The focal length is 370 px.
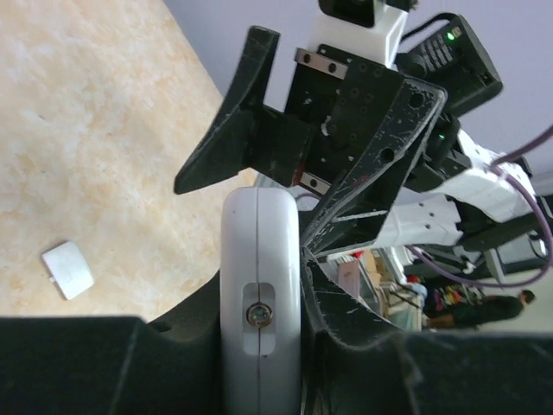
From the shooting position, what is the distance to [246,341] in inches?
2.94

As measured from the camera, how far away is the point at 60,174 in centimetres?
37.5

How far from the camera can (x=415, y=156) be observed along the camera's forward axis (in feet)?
0.72

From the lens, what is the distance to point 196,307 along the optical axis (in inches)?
3.55

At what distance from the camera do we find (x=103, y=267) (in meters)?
0.39

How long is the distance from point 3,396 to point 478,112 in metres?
0.83

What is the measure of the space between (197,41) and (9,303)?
1.878 ft

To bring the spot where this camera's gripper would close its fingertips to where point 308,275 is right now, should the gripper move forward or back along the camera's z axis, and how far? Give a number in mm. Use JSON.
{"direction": "back", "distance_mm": 30}

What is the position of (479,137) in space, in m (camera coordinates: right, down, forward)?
(0.411, -0.141, 0.757)

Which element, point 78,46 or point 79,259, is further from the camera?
point 78,46

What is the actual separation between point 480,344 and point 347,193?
171 millimetres

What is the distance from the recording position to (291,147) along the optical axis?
26.2 centimetres

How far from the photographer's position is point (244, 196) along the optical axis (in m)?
0.08

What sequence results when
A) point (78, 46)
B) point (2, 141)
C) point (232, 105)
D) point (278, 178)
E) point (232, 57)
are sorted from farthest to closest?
1. point (232, 57)
2. point (78, 46)
3. point (2, 141)
4. point (278, 178)
5. point (232, 105)

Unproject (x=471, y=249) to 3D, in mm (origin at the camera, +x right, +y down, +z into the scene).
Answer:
(281, 61, 539)

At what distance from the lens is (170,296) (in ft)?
1.52

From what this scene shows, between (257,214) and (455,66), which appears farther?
(455,66)

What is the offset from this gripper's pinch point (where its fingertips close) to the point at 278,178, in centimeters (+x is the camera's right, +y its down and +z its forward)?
(0.3, -4.1, 12.7)

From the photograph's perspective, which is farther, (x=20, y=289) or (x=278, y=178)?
(x=20, y=289)

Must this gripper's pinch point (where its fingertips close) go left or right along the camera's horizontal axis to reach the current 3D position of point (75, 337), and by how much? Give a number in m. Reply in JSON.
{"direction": "left", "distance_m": 0.016}

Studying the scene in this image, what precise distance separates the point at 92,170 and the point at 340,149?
0.973 ft

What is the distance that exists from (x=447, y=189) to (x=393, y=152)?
23.6 centimetres

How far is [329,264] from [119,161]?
631 millimetres

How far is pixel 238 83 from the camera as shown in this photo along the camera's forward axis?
24.6 cm

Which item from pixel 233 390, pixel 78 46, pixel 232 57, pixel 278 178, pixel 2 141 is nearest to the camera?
pixel 233 390

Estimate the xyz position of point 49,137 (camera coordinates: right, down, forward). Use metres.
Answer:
(-0.232, -0.071, 0.376)

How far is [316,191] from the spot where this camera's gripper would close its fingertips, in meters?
0.13
